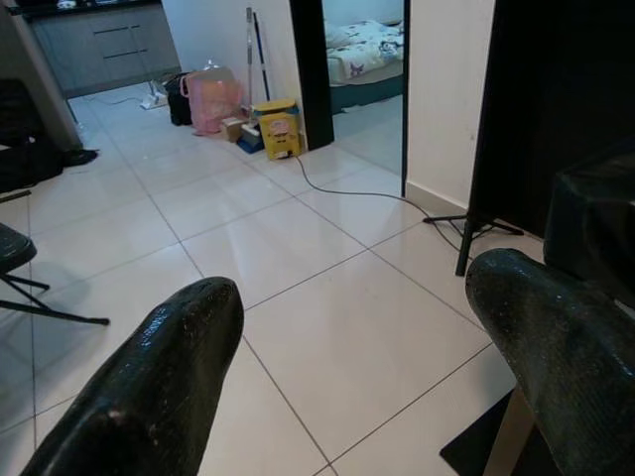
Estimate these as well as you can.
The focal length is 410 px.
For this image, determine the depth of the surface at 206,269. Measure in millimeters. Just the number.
1314
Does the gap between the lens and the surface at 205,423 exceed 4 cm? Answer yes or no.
yes
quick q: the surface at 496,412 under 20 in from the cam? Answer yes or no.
no
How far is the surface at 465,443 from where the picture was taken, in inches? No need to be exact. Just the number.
32
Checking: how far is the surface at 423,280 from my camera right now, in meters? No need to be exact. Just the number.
1.19
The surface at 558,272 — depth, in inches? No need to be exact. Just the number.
3
